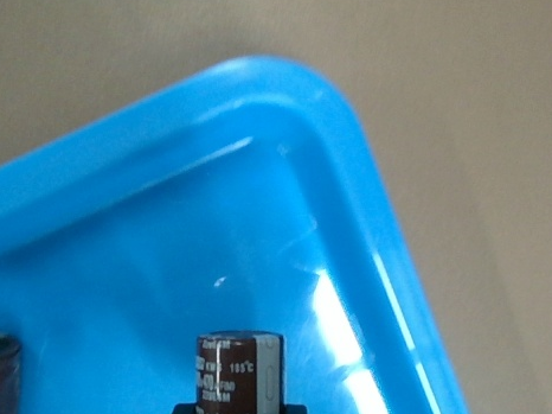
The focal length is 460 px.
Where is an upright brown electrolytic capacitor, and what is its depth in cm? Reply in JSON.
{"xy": [238, 406], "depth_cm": 14.2}
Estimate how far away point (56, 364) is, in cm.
18.7
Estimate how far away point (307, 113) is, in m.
0.147
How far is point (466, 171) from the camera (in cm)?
18.7
